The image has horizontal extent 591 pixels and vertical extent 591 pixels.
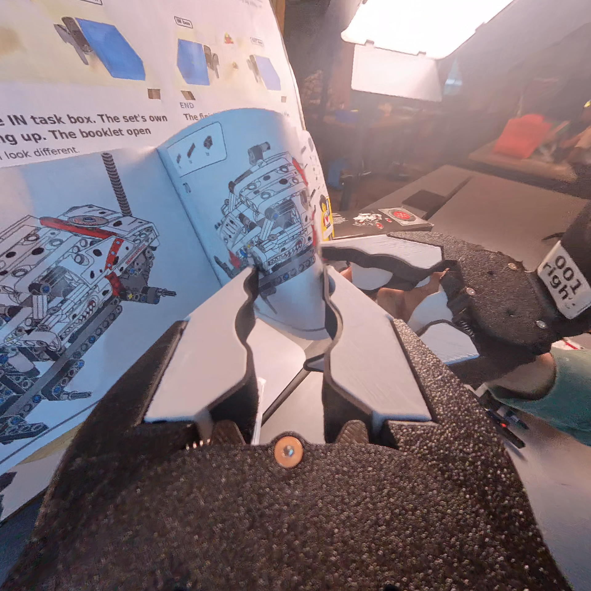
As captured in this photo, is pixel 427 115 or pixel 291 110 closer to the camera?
pixel 291 110

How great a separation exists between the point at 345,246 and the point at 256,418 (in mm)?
233

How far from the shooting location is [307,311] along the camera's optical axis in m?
0.155

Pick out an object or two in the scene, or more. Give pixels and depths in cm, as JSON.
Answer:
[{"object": "building booklet", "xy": [96, 255], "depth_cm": 13.9}]

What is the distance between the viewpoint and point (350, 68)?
0.393 m

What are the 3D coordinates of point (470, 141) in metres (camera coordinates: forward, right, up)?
(2.719, 1.922, 1.693)

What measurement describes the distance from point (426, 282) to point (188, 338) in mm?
182

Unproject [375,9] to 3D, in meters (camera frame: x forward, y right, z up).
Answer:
(0.340, 0.110, 0.392)

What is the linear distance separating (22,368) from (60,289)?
41mm

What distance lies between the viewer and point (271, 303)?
0.157 meters

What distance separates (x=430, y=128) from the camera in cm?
278.7

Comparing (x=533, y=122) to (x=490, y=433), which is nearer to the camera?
(x=490, y=433)

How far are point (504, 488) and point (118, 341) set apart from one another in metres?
0.179

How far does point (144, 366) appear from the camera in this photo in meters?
0.076

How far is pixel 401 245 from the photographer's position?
0.610ft

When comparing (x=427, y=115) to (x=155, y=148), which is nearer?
(x=155, y=148)

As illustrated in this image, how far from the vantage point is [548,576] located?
40mm

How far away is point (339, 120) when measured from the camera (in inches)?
100.15
